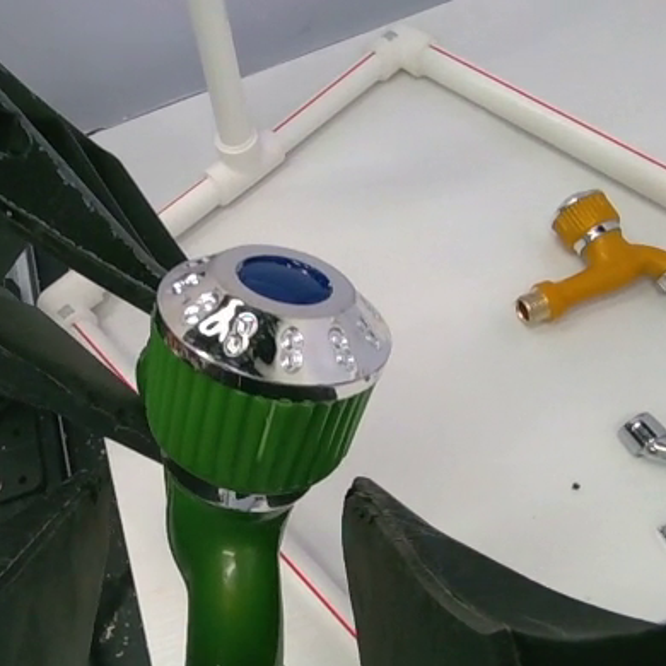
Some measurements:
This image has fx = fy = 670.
Suppose the orange-gold faucet located at (586, 221) is centered in the frame; which way should the camera turn to center the green faucet located at (263, 357) instead, right or left?
Answer:
Left.
For the orange-gold faucet located at (586, 221) to have a larger x coordinate than the green faucet located at (263, 357), which way must the x-axis increase across the image: right or left?
Answer:
Right.
